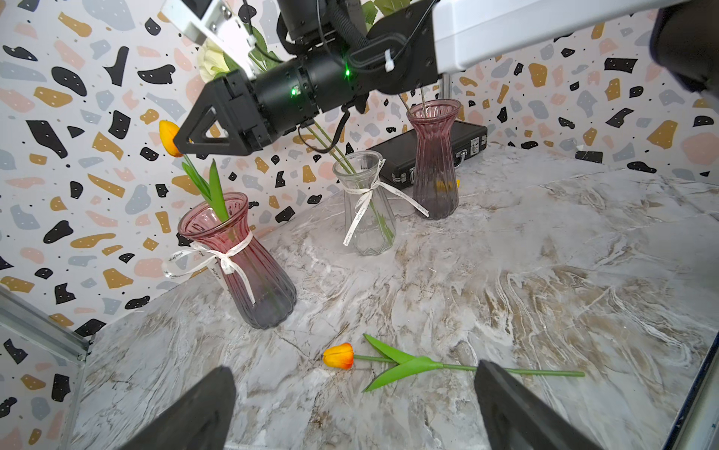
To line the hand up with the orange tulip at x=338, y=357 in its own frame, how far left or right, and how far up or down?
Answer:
Left by 0.9 inches; down by 8.4 inches
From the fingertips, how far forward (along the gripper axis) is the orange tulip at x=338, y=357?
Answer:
7.1 inches
